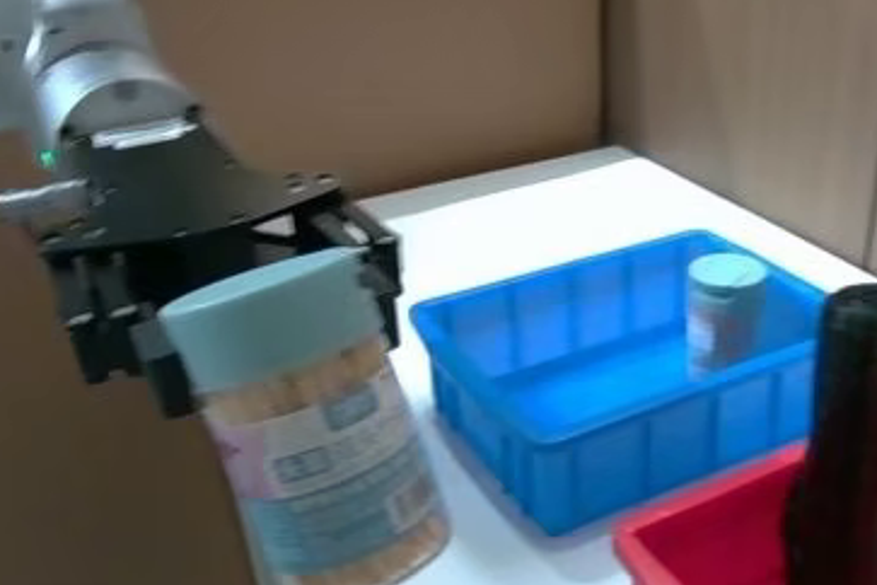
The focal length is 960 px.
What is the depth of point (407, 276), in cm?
79.5
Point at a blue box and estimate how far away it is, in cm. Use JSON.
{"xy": [564, 385], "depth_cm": 64.3}
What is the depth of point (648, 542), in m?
0.421
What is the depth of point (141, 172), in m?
0.301
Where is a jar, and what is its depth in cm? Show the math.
Pixel: (279, 344)
Endpoints: (223, 465), (402, 397)
Span in pixels = √((402 - 223)² + (465 - 397)²) = 191 px
Real span ≈ 4.5 cm
Depth = focal length × real span / span in pixels = 960 × 4.5 / 191 = 22.6 cm
